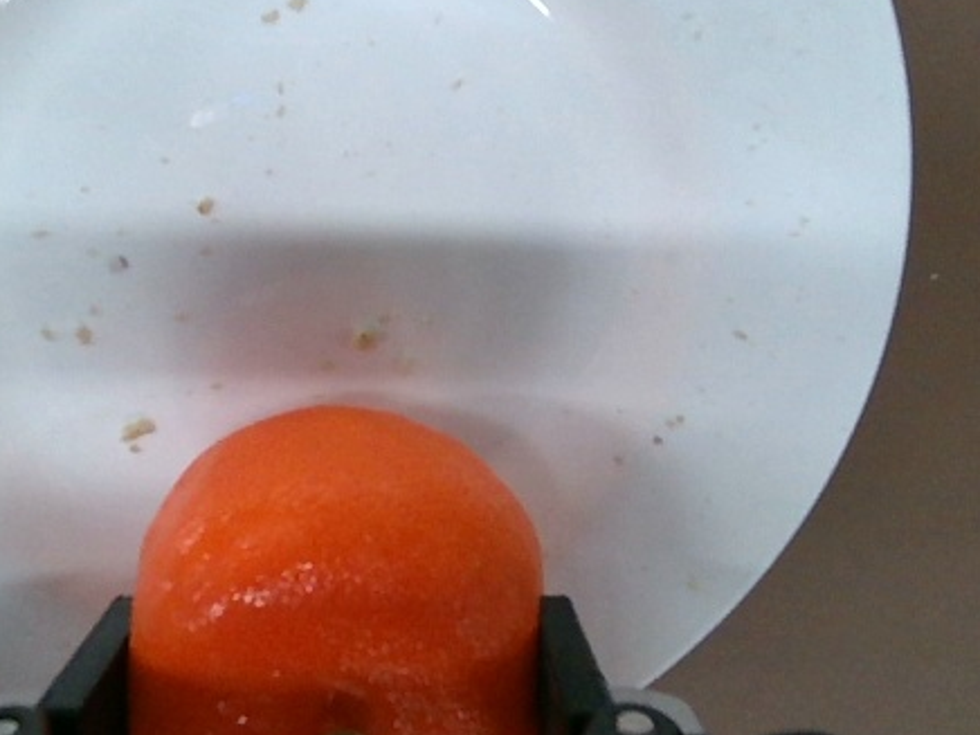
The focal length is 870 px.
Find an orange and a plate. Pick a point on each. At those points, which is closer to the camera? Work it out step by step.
Orange: at (336, 625), depth ~ 12.2 cm
Plate: at (142, 104), depth ~ 15.8 cm
Depths: 12.2 < 15.8
Closer: orange
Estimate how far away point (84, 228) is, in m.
0.164
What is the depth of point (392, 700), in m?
0.122
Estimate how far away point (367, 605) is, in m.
0.123
